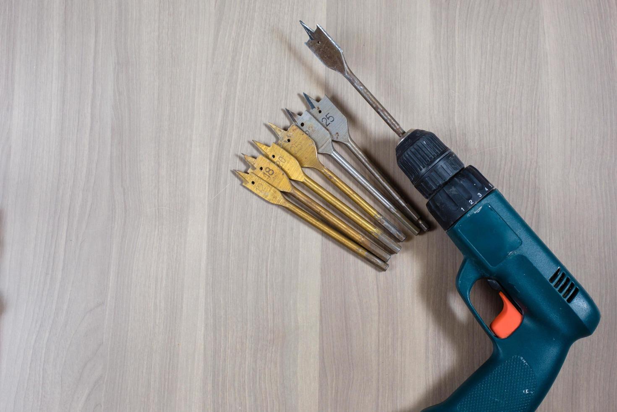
1. Tell me the width of the orange trigger button in the real world. Give it in centimetres. Use a full sentence.
The breadth of the orange trigger button is about 1.9 cm.
2. Can you estimate how long the gold spade bit at x=303, y=215 is? Give it in centimetres. Use a full sentence.
The physical length of the gold spade bit at x=303, y=215 comes to roughly 15.2 cm.
3. Sanity check: how long is the drill chuck collar really? Give it in centimetres. Use a full sentence.
From one end to the other, the drill chuck collar is roughly 7.5 cm.
4. What's the overall length of the orange trigger button? Give it in centimetres. Use a full sentence.
The real-world length of the orange trigger button comes to approximately 3.0 cm.
